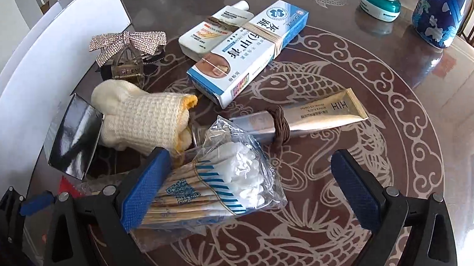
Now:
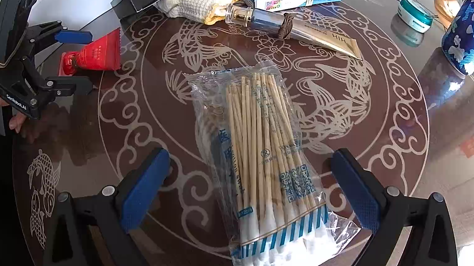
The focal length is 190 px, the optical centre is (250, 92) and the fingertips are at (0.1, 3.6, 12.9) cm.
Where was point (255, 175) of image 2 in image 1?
out of view
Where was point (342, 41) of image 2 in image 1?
[343, 106]
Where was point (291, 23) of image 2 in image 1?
[286, 125]
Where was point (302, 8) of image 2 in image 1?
[272, 65]
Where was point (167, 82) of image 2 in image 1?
[183, 256]
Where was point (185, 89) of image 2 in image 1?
[209, 259]
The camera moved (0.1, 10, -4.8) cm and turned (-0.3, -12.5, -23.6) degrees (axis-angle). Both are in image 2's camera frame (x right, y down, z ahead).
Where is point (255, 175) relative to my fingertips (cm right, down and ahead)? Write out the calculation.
Same point in image 1: out of view, so can't triangulate
Depth ≈ 8.9 cm
Right of the camera ≈ 0.3 cm
Down from the camera ≈ 4.2 cm
From the fingertips = (right, down, depth) - fingertips = (0.3, 4.2, 8.9) - (0.1, 3.6, 12.9) = (0.2, 0.6, -4.0) cm
Would closing now pinch that exact spot? maybe
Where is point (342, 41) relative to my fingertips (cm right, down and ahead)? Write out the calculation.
Same point in image 1: (343, 106)
Lens distortion: too large to triangulate
Depth ≈ 17.3 cm
Right of the camera ≈ 9.4 cm
Down from the camera ≈ -5.2 cm
From the fingertips = (right, down, depth) - fingertips = (9.4, -5.2, 17.3) - (0.1, 3.6, 12.9) = (9.3, -8.8, 4.4) cm
Would closing now pinch that exact spot? no
